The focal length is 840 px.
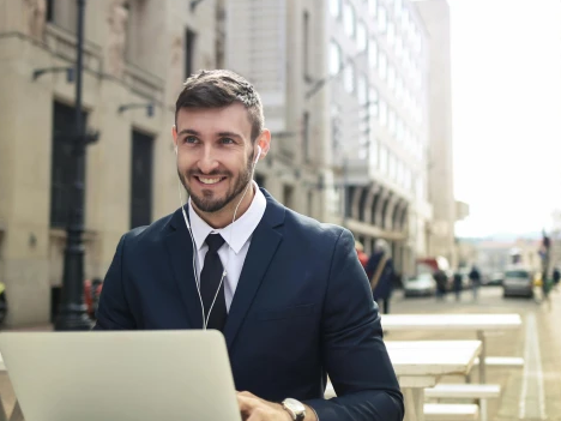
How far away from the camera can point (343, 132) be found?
43.2m

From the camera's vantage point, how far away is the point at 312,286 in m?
2.32

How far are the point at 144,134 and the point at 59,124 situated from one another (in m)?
4.95

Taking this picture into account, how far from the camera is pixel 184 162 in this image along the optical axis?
2361mm

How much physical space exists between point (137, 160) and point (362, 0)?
1335 inches

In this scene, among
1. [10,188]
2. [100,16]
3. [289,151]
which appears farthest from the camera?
[289,151]

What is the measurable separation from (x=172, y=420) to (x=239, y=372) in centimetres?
59

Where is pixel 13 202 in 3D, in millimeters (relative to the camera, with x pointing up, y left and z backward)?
(182, 5740, -18192)

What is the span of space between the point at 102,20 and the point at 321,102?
22884mm

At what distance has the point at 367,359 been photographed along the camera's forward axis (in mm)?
2343

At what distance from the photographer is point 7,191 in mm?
18161

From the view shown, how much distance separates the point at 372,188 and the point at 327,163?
12612 millimetres

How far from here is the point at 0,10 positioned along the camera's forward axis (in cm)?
1877

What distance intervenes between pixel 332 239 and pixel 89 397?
916 millimetres

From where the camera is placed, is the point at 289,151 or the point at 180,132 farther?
the point at 289,151

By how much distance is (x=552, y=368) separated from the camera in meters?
10.7

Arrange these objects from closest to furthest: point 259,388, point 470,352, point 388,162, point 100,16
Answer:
point 259,388
point 470,352
point 100,16
point 388,162

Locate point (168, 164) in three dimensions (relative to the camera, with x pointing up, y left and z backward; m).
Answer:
(1.44, 3.55, -26.60)

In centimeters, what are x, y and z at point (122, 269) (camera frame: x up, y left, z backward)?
(-18, 47, -253)

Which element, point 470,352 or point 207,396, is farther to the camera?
point 470,352

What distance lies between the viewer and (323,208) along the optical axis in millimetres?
44080

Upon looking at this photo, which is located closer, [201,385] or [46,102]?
[201,385]

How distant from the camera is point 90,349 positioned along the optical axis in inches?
64.6
